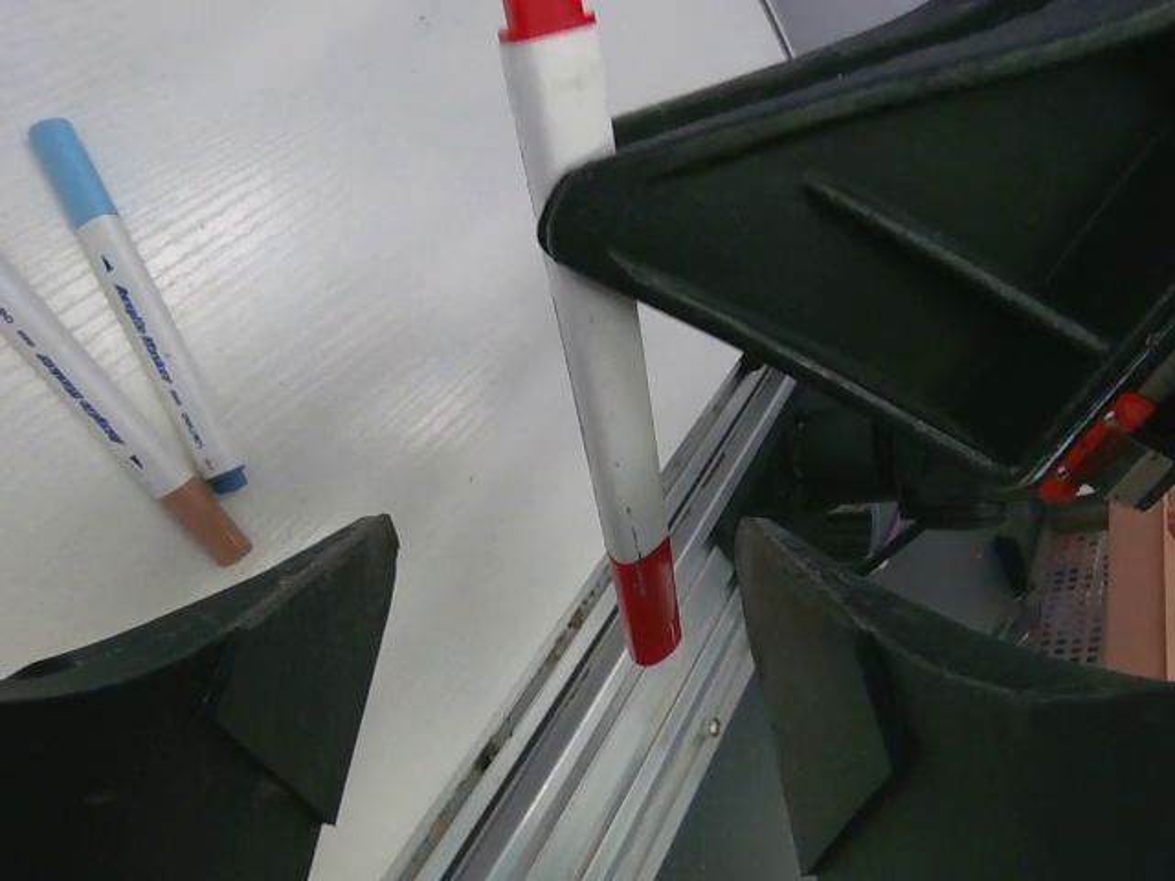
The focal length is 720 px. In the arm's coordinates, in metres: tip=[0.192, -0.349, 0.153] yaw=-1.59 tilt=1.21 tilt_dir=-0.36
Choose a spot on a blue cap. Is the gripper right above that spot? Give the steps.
Blue cap: at (55, 142)
Going straight down, the gripper lands at: (564, 529)
Error right in the image ≈ -0.089 m
Error up in the image ≈ 0.120 m
Image right, in the arm's axes = (cos(yaw), sin(yaw)) = (cos(-1.59), sin(-1.59)) = (-0.019, -1.000)
Image up, in the arm's axes = (-sin(yaw), cos(yaw)) = (1.000, -0.019)
Move = error right × image right + error up × image up = -0.089 × (-0.019, -1.000) + 0.120 × (1.000, -0.019) = (0.122, 0.087) m
Goal = tip + move = (0.192, -0.349) + (0.122, 0.087) = (0.314, -0.262) m
Length of the move = √(0.122² + 0.087²) = 0.150 m
Lined up (within 0.02 m)? 0.150 ≥ 0.02, so no
